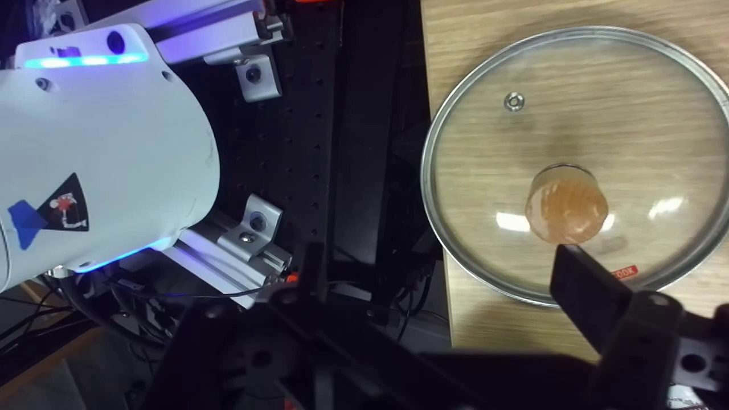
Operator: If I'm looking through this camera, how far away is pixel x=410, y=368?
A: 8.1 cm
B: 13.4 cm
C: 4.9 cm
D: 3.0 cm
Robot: A: 8.1 cm
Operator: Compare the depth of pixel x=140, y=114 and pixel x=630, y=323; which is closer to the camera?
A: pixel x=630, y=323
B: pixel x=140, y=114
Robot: A: pixel x=630, y=323
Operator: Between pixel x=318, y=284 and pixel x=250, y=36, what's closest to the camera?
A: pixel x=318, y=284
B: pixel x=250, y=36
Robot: A: pixel x=318, y=284
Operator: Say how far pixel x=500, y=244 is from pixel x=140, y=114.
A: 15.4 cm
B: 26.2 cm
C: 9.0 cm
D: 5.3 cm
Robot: B: 26.2 cm
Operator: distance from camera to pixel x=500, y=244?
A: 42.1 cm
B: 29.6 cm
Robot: B: 29.6 cm
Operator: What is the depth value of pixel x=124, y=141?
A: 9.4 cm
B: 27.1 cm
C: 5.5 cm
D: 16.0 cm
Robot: B: 27.1 cm
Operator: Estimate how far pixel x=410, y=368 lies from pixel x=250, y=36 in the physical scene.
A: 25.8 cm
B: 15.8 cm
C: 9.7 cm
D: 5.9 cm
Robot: A: 25.8 cm
